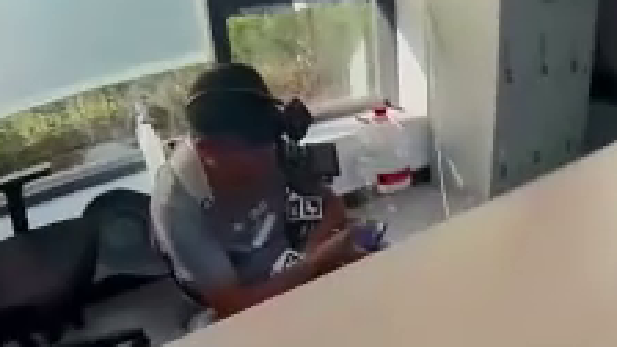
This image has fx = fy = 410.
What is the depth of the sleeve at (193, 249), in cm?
95.8
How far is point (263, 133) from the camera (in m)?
0.888
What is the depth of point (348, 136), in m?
1.703
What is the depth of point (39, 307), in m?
0.791
